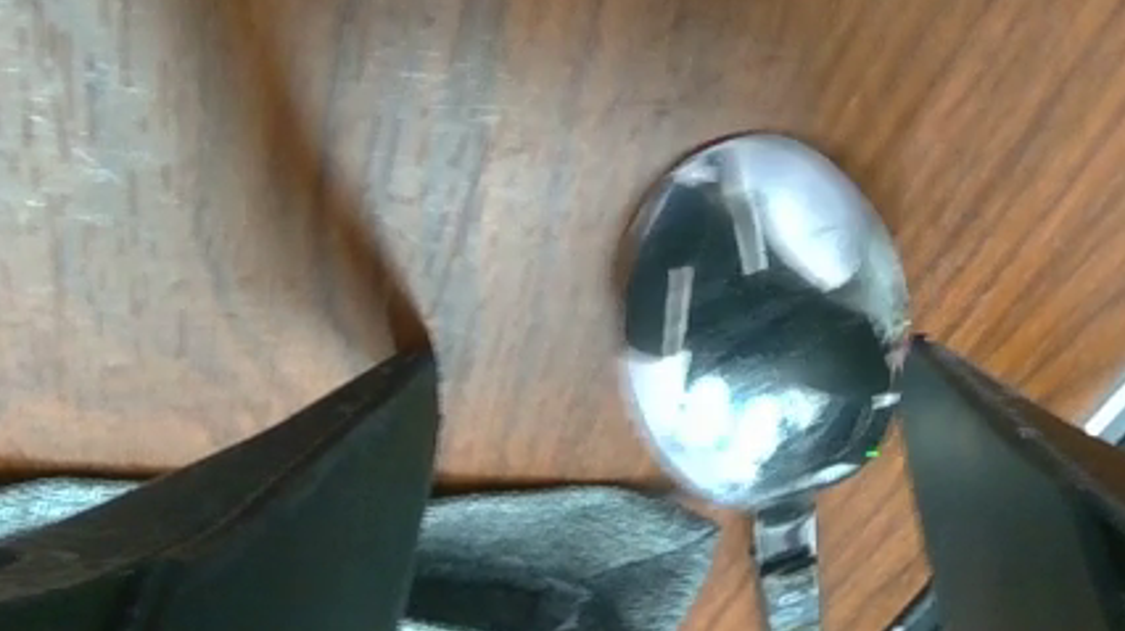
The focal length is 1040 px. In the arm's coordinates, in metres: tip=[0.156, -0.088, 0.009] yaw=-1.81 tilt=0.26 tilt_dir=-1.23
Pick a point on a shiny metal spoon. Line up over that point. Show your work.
Shiny metal spoon: pixel (756, 307)
Going straight down, the gripper lands at: (661, 365)
Offset right in the image ≈ 0.012 m
Offset up in the image ≈ 0.013 m
Image right, in the arm's axes = (cos(yaw), sin(yaw)) = (cos(-1.81), sin(-1.81)) = (-0.237, -0.972)
Image up, in the arm's axes = (-sin(yaw), cos(yaw)) = (0.972, -0.237)
Move = offset right × image right + offset up × image up = 0.012 × (-0.237, -0.972) + 0.013 × (0.972, -0.237) = (0.010, -0.015) m
Target = tip + move = (0.156, -0.088) + (0.010, -0.015) = (0.166, -0.103) m
Length of the move = √(0.010² + (-0.015)²) = 0.018 m
Already lined up (within 0.02 m)? 0.018 < 0.02, so yes
